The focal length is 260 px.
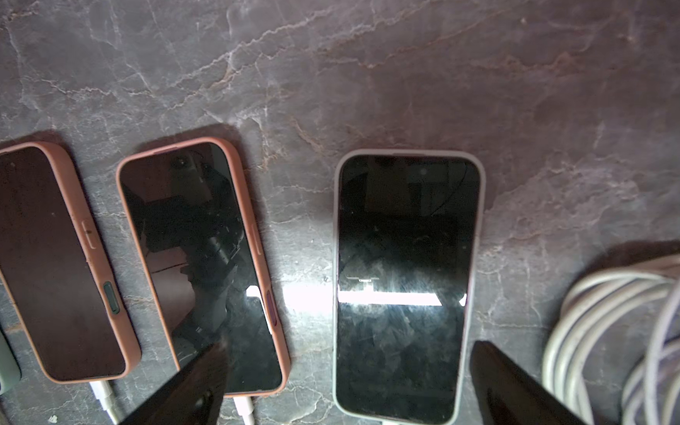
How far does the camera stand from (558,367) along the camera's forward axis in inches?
5.27

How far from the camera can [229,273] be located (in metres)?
0.159

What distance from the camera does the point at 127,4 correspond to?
0.147m

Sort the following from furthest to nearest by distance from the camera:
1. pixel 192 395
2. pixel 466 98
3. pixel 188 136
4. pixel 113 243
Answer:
pixel 113 243
pixel 188 136
pixel 466 98
pixel 192 395

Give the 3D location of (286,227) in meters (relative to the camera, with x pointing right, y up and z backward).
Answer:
(-0.032, -0.009, -0.157)

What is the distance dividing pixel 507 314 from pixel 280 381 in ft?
0.470

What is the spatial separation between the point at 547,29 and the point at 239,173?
0.169 metres

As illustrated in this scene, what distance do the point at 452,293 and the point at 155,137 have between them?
0.627 feet

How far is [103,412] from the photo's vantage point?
204 millimetres

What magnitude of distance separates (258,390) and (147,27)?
0.214 meters

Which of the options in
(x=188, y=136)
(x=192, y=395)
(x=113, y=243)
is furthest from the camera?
(x=113, y=243)

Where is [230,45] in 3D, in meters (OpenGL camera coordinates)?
(-0.059, 0.085, -0.142)

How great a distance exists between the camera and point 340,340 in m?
0.155

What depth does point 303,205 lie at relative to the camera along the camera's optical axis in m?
0.153

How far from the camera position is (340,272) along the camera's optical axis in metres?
0.148

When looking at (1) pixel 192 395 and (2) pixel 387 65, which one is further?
(2) pixel 387 65

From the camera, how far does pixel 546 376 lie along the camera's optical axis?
13.8cm

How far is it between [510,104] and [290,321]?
0.169 m

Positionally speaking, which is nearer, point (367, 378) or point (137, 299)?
point (367, 378)

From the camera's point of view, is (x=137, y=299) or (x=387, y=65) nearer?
(x=387, y=65)

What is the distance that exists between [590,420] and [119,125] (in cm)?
30.8

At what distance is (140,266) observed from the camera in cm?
17.6

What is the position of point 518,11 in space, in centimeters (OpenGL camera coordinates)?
(8.4, 8.8, -12.1)
